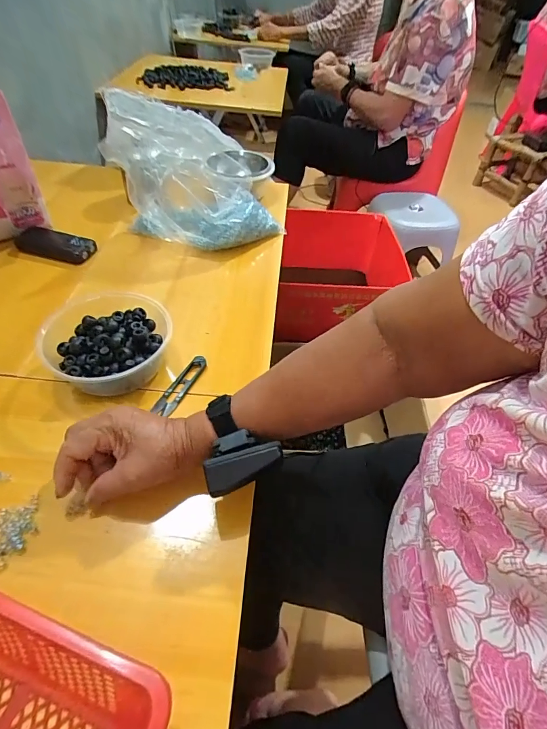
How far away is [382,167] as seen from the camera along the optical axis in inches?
54.87

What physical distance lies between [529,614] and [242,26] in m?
2.358

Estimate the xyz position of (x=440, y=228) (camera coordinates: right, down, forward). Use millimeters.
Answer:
(530, -431, 1216)

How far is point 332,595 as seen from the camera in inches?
15.44

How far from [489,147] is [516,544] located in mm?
2495

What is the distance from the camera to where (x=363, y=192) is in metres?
1.390

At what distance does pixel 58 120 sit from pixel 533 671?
1.497 metres

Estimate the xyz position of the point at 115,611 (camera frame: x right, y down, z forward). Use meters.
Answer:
(-0.127, 0.199, 0.308)

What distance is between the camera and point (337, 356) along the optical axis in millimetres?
328

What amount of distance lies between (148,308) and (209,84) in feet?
3.773

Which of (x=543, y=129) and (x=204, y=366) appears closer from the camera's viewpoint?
(x=204, y=366)

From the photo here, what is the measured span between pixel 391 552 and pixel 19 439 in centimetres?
38.3

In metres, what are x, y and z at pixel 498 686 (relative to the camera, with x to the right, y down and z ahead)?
(0.112, 0.160, 0.190)

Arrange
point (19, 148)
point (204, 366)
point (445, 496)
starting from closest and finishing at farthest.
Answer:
point (445, 496) → point (204, 366) → point (19, 148)

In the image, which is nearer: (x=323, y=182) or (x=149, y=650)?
(x=149, y=650)

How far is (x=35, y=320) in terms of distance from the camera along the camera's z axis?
53.1cm

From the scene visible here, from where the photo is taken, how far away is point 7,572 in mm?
319

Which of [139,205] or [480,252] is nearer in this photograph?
[480,252]

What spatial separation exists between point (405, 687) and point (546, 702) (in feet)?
0.462

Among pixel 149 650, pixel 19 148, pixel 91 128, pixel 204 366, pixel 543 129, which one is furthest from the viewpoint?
pixel 543 129

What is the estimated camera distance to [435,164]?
1364 mm

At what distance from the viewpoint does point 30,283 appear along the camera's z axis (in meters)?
0.561

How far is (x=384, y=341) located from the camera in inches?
12.32
